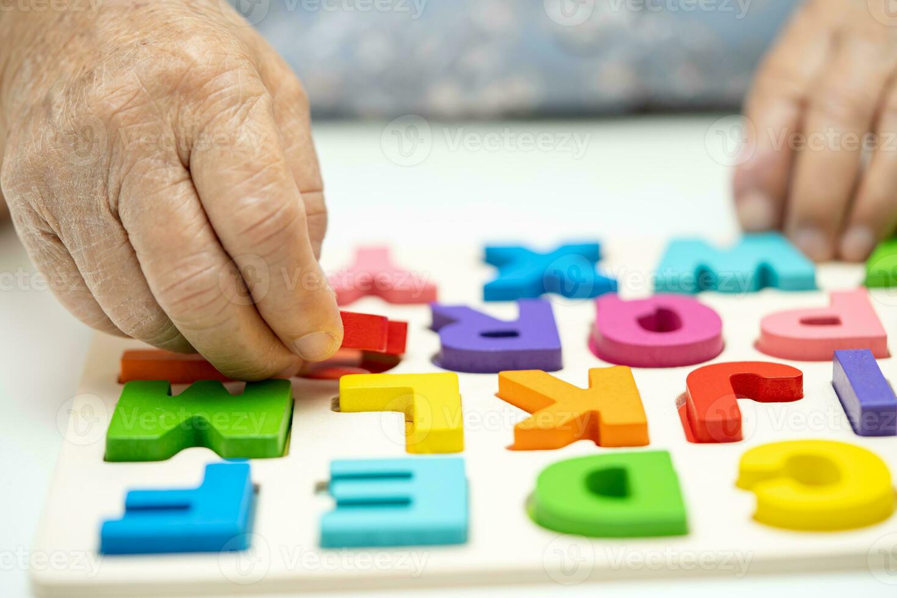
What's your best estimate of how long the green letter at board edge at (200, 420) is? -> about 1.7in
